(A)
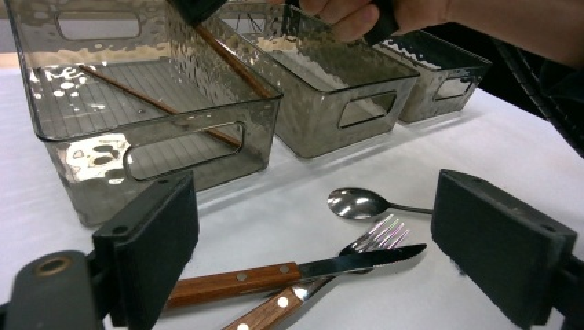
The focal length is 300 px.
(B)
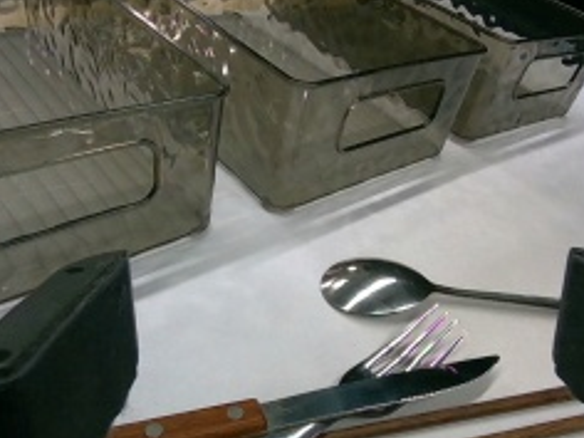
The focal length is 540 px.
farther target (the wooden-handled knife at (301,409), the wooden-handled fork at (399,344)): the wooden-handled fork
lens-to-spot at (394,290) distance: 25.5 centimeters
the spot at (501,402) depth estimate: 21.4 centimeters
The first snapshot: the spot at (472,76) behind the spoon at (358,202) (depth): 13.6 centimeters
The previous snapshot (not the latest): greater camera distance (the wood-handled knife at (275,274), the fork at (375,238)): the fork
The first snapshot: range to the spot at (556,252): 6.0 centimeters
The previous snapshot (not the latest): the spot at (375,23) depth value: 21.2 centimeters
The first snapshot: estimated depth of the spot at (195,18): 21.1 centimeters
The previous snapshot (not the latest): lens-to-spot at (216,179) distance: 24.2 centimeters
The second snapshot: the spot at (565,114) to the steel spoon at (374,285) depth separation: 20.6 centimeters
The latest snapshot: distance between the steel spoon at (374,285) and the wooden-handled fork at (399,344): 3.5 centimeters
